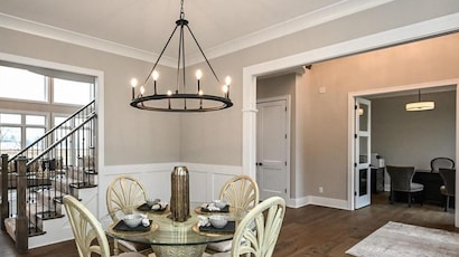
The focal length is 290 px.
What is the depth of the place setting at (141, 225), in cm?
218.0
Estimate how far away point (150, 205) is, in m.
2.770
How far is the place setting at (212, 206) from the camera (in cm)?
268.9
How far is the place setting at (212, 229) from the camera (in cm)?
215.0
